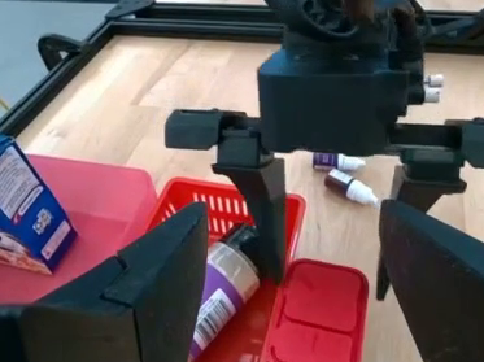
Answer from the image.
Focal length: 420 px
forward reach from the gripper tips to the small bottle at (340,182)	24 cm.
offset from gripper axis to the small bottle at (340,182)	7 cm to the right, 11 cm down.
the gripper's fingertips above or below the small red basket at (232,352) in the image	Above.
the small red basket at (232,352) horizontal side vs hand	Left.
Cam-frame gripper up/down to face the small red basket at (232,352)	Down.
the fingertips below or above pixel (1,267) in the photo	Above.
